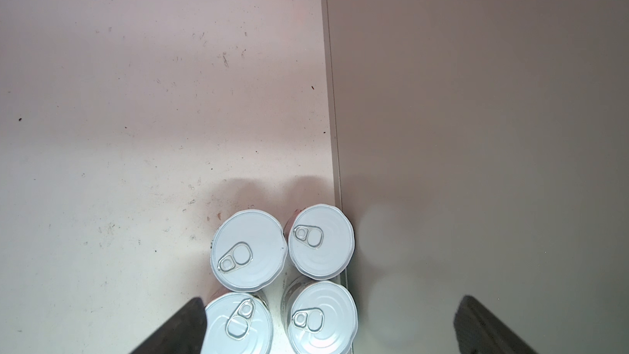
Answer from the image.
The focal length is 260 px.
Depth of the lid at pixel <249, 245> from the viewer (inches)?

Around 10.3 in.

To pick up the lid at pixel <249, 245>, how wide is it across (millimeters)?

I'd put it at 73 mm.

